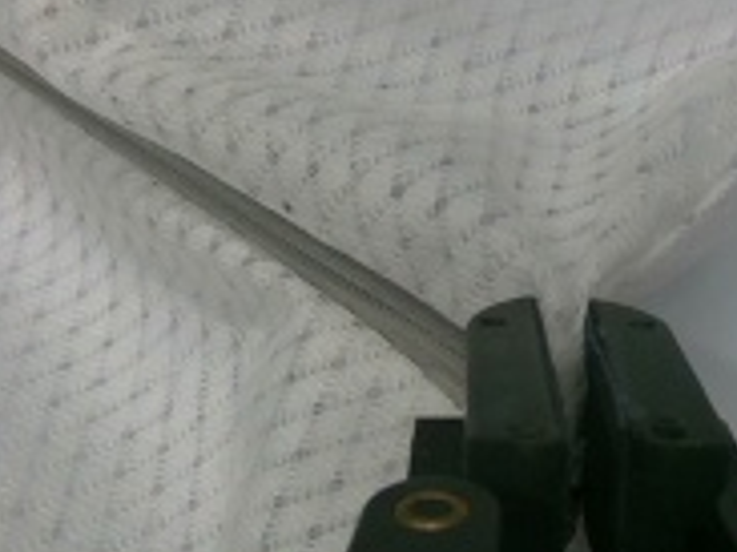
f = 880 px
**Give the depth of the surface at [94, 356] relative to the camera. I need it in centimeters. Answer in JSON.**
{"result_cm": 16.5}

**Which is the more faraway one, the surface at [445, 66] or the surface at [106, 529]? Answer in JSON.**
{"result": "surface at [445, 66]"}

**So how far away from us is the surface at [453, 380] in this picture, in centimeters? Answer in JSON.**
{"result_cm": 13.7}

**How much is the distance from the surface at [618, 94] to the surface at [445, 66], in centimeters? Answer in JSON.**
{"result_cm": 3.3}

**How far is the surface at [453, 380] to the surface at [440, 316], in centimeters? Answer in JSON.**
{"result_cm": 1.3}

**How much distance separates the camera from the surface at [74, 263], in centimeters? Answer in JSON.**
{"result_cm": 17.6}

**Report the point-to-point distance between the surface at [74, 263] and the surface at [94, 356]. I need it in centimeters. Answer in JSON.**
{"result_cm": 2.1}

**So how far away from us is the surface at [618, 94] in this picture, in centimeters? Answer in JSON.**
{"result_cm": 15.6}

